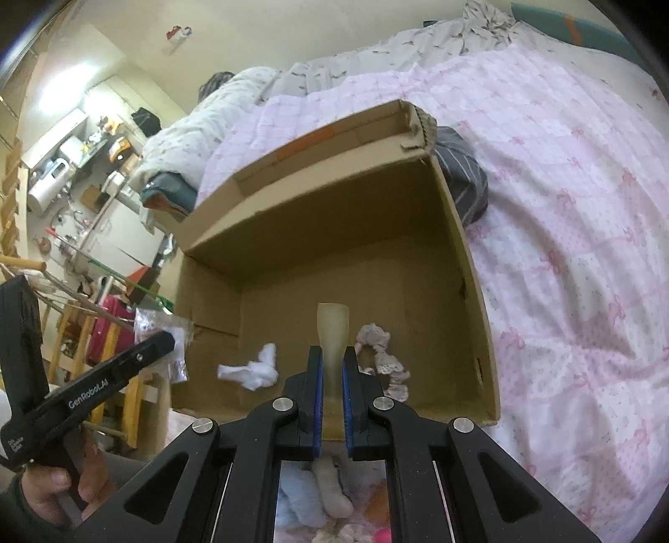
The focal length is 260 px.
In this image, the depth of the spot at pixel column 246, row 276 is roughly 0.34 m.
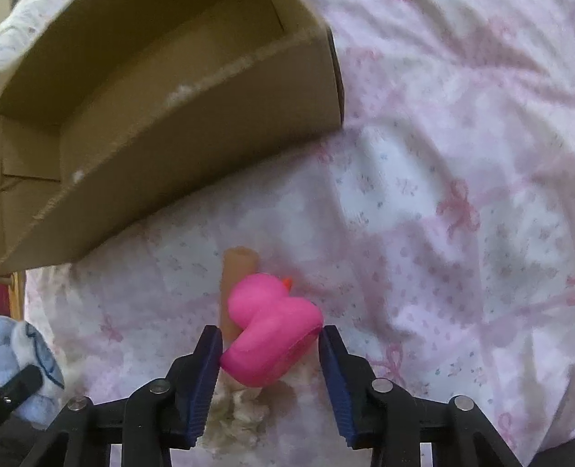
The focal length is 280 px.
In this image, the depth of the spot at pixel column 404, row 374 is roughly 0.11 m.
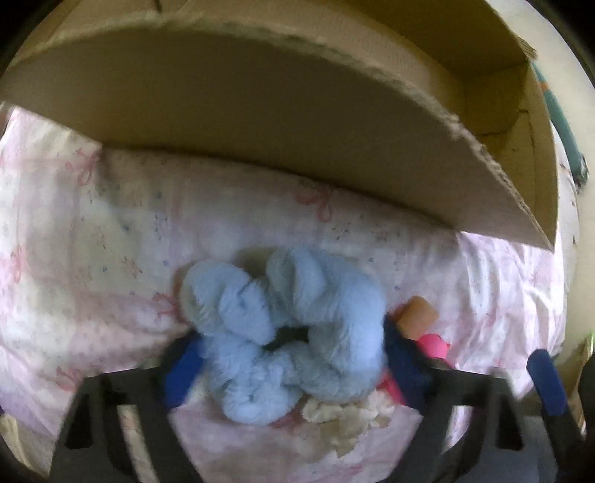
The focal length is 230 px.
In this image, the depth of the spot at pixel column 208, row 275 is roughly 0.08 m.
